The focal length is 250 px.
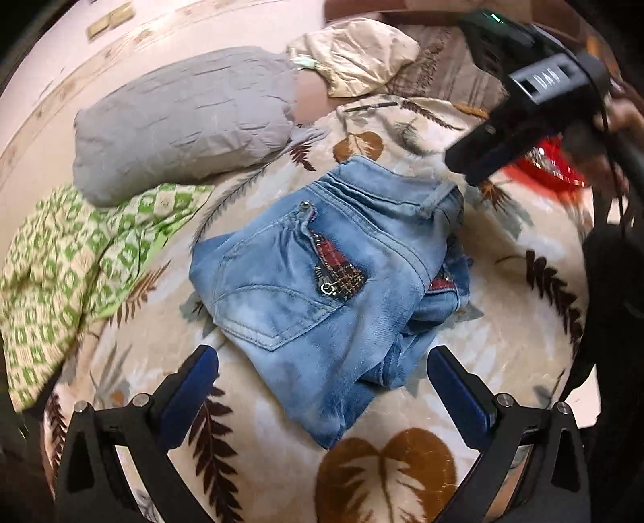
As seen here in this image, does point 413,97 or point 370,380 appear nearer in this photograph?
point 370,380

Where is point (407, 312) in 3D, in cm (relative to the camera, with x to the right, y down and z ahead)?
(5.3, 2.2, 14.5)

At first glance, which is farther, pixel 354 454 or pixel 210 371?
pixel 354 454

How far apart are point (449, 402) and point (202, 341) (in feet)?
0.774

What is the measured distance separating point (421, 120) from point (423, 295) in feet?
1.633

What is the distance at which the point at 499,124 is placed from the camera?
0.093 m

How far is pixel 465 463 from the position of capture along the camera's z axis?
11.8cm

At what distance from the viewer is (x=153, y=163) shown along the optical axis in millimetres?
361

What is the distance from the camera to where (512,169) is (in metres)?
0.288

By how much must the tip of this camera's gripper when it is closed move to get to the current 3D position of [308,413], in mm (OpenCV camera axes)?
(-8, 51, 9)

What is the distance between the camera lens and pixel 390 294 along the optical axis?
15.0 cm

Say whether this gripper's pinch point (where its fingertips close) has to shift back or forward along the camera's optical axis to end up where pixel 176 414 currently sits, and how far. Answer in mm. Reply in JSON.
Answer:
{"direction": "back", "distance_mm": 64}

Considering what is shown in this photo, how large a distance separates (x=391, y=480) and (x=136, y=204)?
56.1 centimetres

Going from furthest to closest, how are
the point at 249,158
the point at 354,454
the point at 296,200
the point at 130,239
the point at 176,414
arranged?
the point at 249,158
the point at 130,239
the point at 296,200
the point at 354,454
the point at 176,414

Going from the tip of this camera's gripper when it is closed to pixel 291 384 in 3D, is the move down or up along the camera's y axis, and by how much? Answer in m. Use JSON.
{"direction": "down", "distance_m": 0.034}

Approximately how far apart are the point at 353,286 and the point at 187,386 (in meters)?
0.118

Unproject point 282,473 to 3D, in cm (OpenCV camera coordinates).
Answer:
(-2.9, 14.8, 14.3)

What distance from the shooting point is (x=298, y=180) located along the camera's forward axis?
38.3cm

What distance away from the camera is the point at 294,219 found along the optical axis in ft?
0.712

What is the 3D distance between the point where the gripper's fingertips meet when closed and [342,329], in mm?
24

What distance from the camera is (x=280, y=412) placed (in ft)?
0.578

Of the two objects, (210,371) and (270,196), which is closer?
(210,371)

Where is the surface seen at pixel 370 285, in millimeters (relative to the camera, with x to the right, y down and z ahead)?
(32, 5, 159)

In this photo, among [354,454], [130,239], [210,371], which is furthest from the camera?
[130,239]

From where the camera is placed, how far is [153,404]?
0.201ft

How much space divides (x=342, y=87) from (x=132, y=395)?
84.2 centimetres

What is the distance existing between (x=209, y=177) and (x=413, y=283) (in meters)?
0.511
